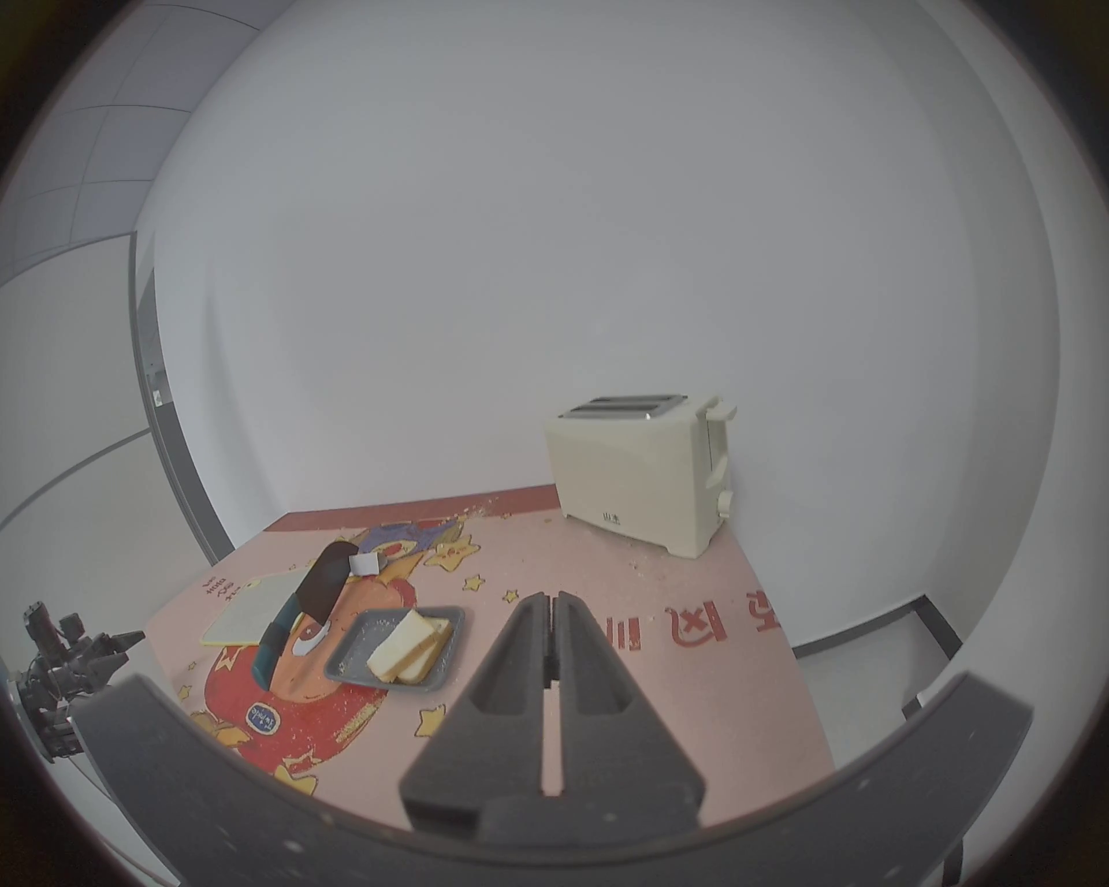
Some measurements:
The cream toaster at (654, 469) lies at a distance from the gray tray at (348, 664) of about 40.5 centimetres.
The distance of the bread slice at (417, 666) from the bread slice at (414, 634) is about 3.5 centimetres.
